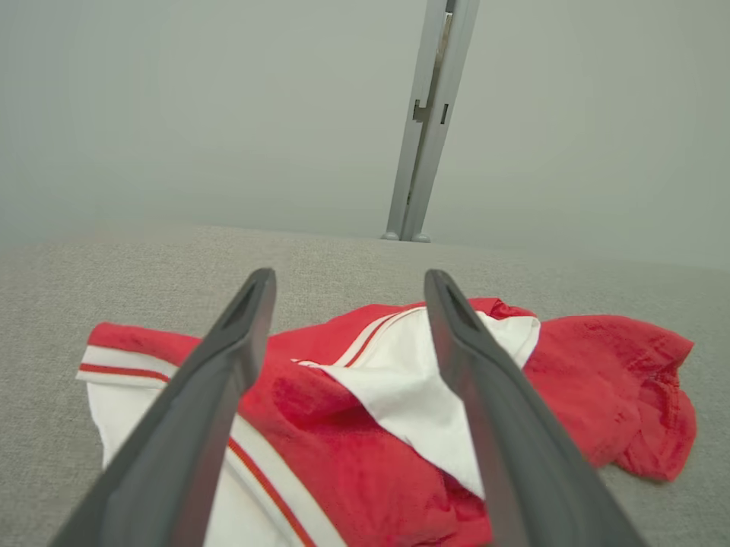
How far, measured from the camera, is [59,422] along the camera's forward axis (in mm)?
207

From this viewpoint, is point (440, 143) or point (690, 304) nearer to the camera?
point (690, 304)

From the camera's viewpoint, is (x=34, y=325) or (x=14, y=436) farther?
(x=34, y=325)

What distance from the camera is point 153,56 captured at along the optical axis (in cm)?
55.2

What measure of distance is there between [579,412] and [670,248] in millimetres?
902

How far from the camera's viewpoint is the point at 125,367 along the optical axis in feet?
0.55

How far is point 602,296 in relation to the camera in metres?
0.41

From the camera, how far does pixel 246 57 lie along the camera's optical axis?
0.57m

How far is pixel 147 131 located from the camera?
2.006 feet

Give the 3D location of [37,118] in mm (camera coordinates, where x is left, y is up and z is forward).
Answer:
(565, 268, 575)

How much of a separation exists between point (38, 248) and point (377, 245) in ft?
1.22

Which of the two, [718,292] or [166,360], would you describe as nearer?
[166,360]

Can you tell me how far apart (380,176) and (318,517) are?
63.2cm

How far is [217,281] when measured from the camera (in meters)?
0.34

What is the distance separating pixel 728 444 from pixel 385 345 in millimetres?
261

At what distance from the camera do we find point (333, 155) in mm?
680

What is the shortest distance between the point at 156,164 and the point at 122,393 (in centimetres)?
60.5

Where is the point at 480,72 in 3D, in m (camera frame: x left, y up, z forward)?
(-0.199, 0.347, 0.635)

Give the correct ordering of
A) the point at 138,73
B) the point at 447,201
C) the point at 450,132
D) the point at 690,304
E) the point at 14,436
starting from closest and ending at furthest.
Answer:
1. the point at 14,436
2. the point at 690,304
3. the point at 138,73
4. the point at 450,132
5. the point at 447,201

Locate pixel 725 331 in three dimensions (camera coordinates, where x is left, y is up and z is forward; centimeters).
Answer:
(-37.4, -6.1, 39.5)

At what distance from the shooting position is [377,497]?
0.552ft

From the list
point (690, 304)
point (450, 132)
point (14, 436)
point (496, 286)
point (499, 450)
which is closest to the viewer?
point (499, 450)

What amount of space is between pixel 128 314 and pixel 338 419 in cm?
21.0
